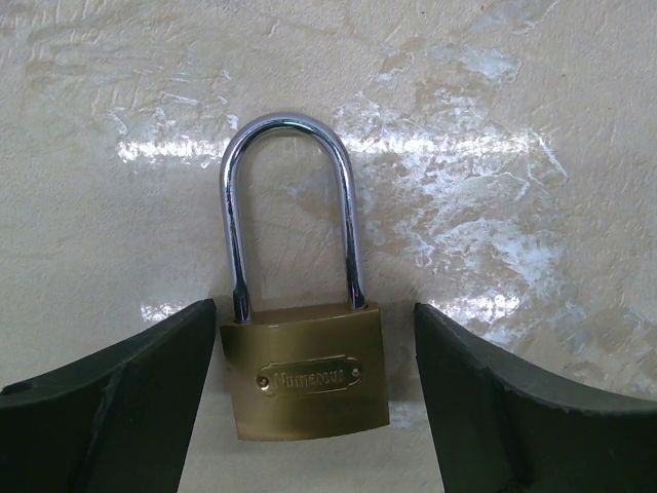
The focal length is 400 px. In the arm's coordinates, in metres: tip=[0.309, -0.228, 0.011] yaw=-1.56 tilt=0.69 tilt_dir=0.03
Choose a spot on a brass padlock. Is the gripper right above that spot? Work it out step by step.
Brass padlock: at (306, 369)
Where the gripper would land: (313, 315)
Error right in the image ~ -0.002 m
Error up in the image ~ -0.016 m
Image right, in the arm's axes = (cos(yaw), sin(yaw)) = (cos(-1.56), sin(-1.56)) = (0.011, -1.000)
Image up, in the arm's axes = (-sin(yaw), cos(yaw)) = (1.000, 0.011)
Move = error right * image right + error up * image up = -0.002 * (0.011, -1.000) + (-0.016) * (1.000, 0.011) = (-0.016, 0.002) m
Target = tip + move = (0.309, -0.228) + (-0.016, 0.002) = (0.293, -0.226) m
Length of the move = sqrt((-0.016)**2 + 0.002**2) = 0.016 m
Lined up (within 0.02 m)? 0.016 < 0.02, so yes
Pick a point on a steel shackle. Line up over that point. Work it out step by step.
Steel shackle: at (272, 122)
Where the gripper would land: (313, 315)
Error right in the image ~ -0.014 m
Error up in the image ~ 0.068 m
Image right, in the arm's axes = (cos(yaw), sin(yaw)) = (cos(-1.56), sin(-1.56)) = (0.011, -1.000)
Image up, in the arm's axes = (-sin(yaw), cos(yaw)) = (1.000, 0.011)
Move = error right * image right + error up * image up = -0.014 * (0.011, -1.000) + 0.068 * (1.000, 0.011) = (0.068, 0.015) m
Target = tip + move = (0.309, -0.228) + (0.068, 0.015) = (0.377, -0.213) m
Length of the move = sqrt(0.068**2 + 0.015**2) = 0.070 m
Lined up before moving (within 0.02 m)? 0.070 >= 0.02, so no
